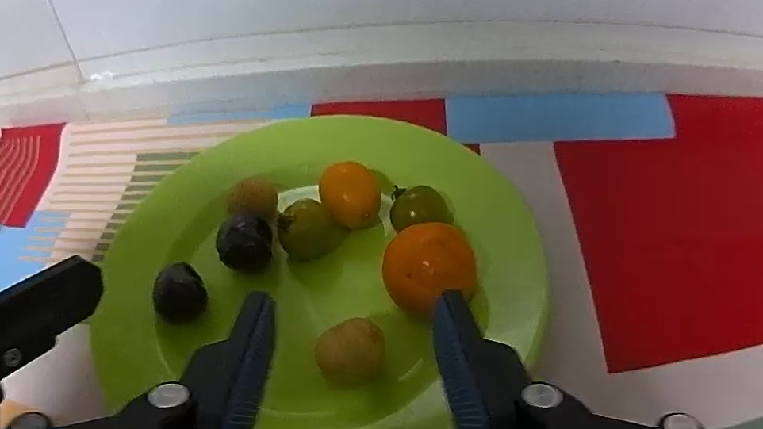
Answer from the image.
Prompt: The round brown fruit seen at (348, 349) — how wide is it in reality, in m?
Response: 0.028 m.

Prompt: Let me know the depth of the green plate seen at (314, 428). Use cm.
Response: 17.3 cm.

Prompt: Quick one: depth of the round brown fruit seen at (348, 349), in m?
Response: 0.177 m.

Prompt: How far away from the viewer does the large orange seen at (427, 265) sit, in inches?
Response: 7.6 in.

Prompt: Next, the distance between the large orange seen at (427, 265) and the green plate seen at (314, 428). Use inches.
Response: 3.2 in.

